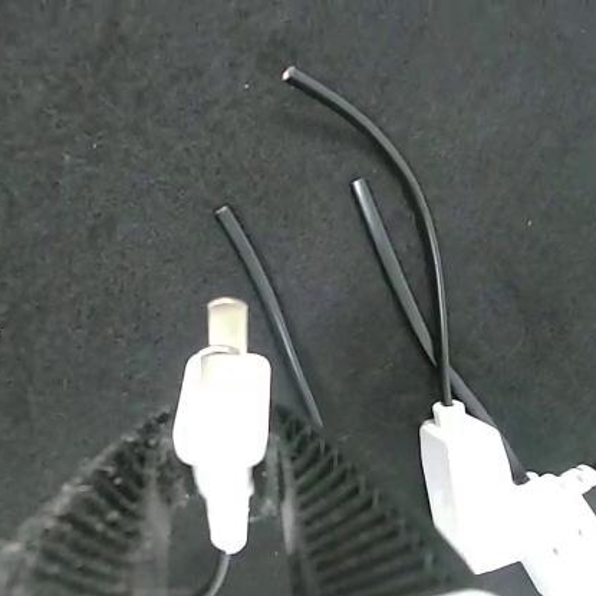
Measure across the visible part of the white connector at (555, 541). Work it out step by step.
True size ≈ 4.9 cm
Endpoints: (534, 582), (593, 470)
Size in the image = √((593 − 534)² + (582 − 470)²) = 127 px
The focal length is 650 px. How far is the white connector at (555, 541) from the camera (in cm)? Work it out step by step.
Distance from the camera = focal length × true size ÷ size in the image = 650 × 4.9 ÷ 127 = 25.1 cm
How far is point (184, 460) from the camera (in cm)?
11.9
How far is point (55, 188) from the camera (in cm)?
18.6
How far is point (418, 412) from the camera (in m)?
0.23
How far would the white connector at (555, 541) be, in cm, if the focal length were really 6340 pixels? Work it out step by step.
Distance from the camera = focal length × true size ÷ size in the image = 6340 × 4.9 ÷ 127 = 244.6 cm
